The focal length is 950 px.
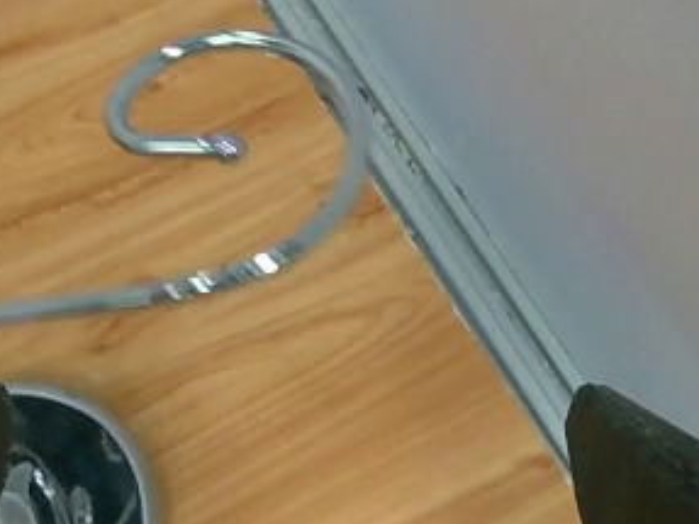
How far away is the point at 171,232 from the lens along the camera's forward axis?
0.523 metres

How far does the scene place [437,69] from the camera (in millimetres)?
557

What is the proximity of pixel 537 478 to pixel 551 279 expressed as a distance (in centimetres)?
11.8

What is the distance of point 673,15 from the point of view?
369 mm

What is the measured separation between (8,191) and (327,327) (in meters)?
0.193

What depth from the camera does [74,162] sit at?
0.534 meters

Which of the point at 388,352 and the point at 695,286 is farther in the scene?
the point at 388,352

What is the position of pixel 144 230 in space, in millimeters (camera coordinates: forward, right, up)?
(522, -113, 17)

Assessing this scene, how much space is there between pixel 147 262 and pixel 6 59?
157 millimetres

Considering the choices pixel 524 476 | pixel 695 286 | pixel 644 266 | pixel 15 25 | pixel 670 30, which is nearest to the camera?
pixel 670 30

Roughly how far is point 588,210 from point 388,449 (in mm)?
158

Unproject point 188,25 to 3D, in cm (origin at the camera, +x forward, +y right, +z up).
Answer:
(57.9, -9.8, 14.4)

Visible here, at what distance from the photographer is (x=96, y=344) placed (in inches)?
19.39

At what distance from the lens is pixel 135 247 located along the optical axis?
517 mm

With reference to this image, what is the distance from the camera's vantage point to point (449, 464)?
1.601ft

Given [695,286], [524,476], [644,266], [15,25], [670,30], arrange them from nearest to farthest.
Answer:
[670,30] < [695,286] < [644,266] < [524,476] < [15,25]

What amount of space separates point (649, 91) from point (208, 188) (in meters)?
0.248

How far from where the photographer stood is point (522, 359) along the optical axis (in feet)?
1.764

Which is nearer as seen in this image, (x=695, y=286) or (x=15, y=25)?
(x=695, y=286)

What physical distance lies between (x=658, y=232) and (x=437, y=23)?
18.0cm

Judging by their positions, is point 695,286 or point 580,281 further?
point 580,281

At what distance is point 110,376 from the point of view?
0.487m

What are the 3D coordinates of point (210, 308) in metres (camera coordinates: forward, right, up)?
(0.508, -0.075, -0.025)
